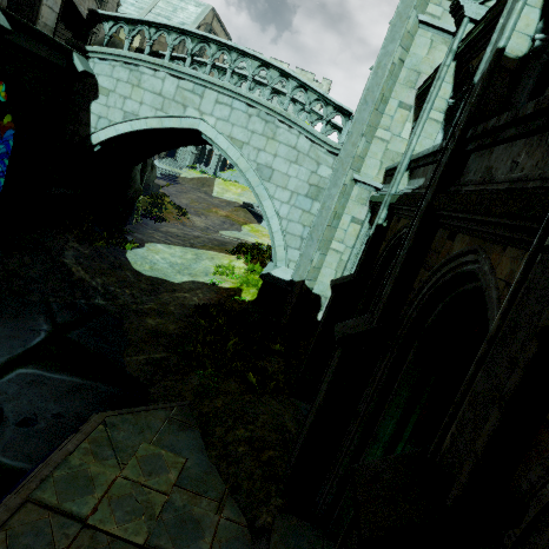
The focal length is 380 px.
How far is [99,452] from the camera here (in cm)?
611

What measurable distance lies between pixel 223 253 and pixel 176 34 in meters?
9.41

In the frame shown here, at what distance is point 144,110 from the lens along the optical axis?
39.2 ft

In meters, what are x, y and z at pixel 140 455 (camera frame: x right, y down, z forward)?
(-2.10, 2.83, 6.28)

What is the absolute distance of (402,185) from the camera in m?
7.99

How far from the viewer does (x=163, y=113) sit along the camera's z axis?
1188 cm

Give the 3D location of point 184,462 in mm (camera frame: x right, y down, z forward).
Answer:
(-1456, 3039, 6448)

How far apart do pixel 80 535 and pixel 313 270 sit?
8508 mm

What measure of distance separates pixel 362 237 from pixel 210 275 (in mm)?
6918

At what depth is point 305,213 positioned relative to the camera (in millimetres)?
11996

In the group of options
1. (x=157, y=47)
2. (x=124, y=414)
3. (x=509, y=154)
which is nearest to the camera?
(x=509, y=154)

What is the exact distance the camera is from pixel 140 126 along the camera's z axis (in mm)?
12047

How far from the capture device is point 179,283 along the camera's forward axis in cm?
1403

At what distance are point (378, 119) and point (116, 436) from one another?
10187mm

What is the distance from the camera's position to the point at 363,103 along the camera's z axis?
10.7 metres

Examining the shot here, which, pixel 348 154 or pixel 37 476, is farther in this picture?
pixel 348 154

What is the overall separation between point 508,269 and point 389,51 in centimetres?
963

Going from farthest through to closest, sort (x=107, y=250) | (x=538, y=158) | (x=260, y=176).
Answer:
(x=107, y=250) > (x=260, y=176) > (x=538, y=158)

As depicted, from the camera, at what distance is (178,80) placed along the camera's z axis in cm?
1162

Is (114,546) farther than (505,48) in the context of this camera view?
Yes

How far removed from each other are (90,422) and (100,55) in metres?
10.8

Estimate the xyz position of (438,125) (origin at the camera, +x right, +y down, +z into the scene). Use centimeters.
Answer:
(349, -318, 764)

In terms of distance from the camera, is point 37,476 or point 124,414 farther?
point 124,414
